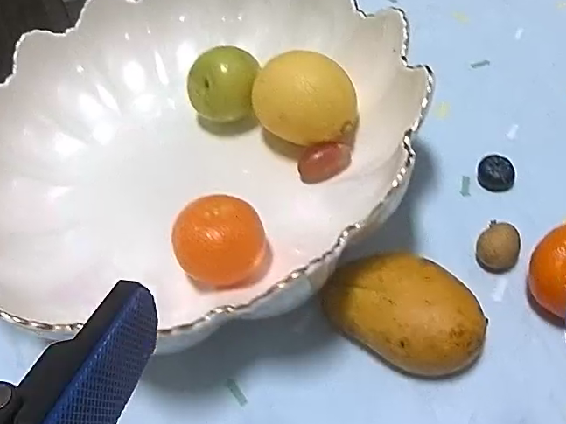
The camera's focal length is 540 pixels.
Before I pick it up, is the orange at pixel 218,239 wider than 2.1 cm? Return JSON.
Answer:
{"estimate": true}
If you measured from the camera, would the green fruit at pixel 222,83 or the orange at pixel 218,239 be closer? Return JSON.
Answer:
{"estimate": "orange"}
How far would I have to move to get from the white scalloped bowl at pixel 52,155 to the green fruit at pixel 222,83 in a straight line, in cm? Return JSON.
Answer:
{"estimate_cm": 12.7}
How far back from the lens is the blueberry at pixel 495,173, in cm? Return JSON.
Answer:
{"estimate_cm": 29.5}
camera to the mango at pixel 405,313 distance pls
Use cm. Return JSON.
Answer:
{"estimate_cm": 21.4}
